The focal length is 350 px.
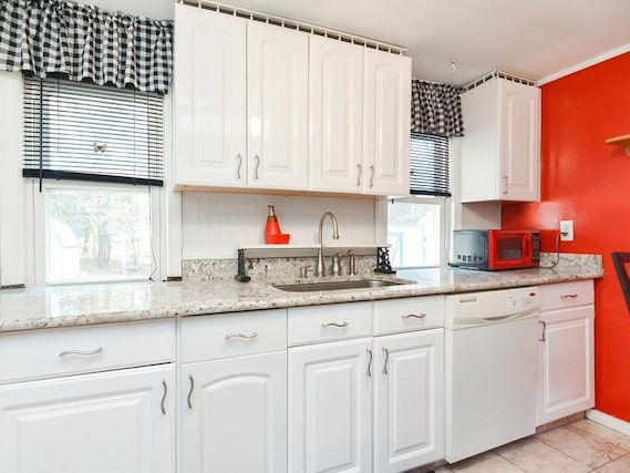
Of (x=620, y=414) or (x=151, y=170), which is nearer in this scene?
(x=151, y=170)

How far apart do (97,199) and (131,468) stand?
4.04ft

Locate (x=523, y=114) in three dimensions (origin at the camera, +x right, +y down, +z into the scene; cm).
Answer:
(142, -83, 242)

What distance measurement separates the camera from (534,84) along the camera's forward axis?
2540 millimetres

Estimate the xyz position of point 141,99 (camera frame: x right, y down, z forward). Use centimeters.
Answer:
(-91, -72, 178)

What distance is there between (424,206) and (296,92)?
136cm

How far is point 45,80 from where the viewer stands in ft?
5.23

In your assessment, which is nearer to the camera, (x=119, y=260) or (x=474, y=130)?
(x=119, y=260)

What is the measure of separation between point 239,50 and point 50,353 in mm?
1434

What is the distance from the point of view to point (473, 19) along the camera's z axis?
178 cm

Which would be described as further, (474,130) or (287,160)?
(474,130)

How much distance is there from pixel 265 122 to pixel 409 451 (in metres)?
1.67

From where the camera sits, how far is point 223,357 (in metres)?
1.25

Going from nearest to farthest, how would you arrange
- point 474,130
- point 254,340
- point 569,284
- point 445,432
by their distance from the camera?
point 254,340, point 445,432, point 569,284, point 474,130

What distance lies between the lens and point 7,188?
1509 mm

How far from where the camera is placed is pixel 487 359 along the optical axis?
176 cm

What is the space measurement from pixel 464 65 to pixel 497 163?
0.67 meters

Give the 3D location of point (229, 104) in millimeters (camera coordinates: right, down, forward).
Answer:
(-397, -611, 1594)

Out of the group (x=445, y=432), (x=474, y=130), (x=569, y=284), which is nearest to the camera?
(x=445, y=432)

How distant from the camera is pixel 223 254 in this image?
1912 millimetres

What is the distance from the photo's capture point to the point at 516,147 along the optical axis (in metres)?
2.39

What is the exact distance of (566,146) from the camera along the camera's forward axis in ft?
7.84

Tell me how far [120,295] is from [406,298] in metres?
1.23
